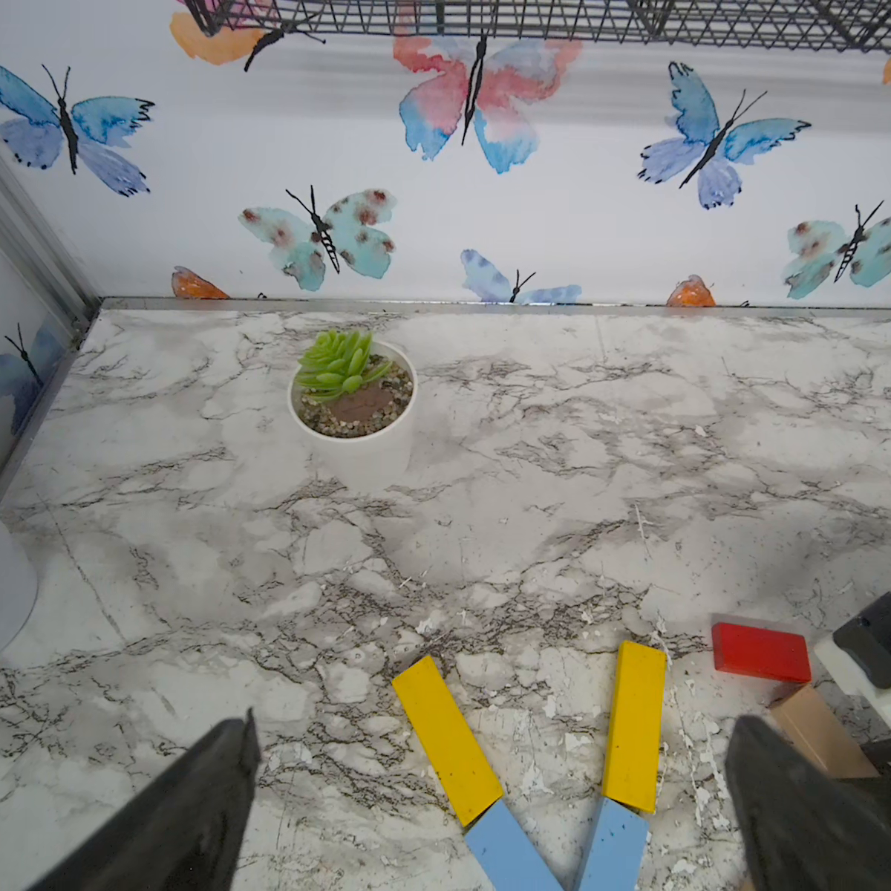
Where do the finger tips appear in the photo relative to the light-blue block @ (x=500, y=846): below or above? The finger tips appear above the light-blue block @ (x=500, y=846) in the photo.
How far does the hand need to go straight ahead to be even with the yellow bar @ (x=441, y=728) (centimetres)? About 14.6 cm along the axis.
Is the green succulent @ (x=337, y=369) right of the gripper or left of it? Left!
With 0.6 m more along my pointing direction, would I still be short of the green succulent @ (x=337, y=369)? No
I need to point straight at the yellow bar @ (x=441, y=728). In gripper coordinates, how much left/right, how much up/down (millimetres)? It's 25 mm to the left and 200 mm down.
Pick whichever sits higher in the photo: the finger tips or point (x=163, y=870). In the photo, the finger tips appear higher than point (x=163, y=870).
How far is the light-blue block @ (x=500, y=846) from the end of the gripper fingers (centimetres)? Looks like 25.1 cm.
